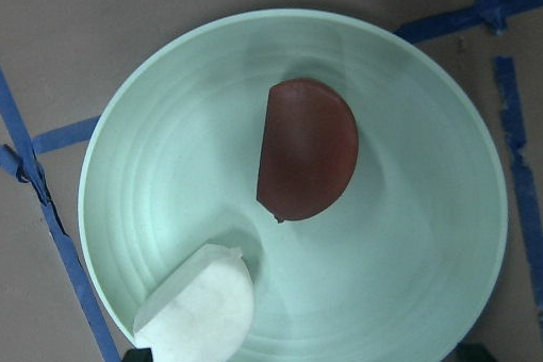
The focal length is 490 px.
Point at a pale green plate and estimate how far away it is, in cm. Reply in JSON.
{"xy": [372, 286], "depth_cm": 25.8}
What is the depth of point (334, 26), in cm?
20.6
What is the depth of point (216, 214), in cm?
25.5
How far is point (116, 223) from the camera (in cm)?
25.0
